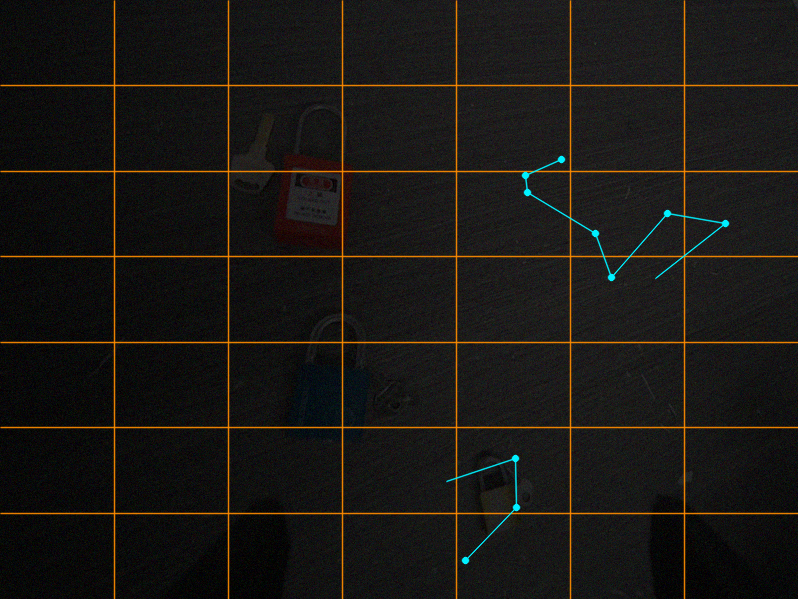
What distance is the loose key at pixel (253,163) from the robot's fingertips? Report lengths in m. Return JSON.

{"value_m": 0.250}

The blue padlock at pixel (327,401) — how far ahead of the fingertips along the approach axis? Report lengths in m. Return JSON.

{"value_m": 0.126}

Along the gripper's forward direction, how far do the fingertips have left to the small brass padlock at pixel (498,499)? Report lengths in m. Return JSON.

{"value_m": 0.114}

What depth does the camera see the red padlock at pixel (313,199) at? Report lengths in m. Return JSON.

{"value_m": 0.268}

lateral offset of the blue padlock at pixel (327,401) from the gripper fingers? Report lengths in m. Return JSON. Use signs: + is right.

{"right_m": -0.068}

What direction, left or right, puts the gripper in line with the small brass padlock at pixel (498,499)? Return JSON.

{"value": "right"}

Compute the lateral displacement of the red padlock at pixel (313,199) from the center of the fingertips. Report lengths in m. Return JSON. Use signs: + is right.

{"right_m": -0.082}

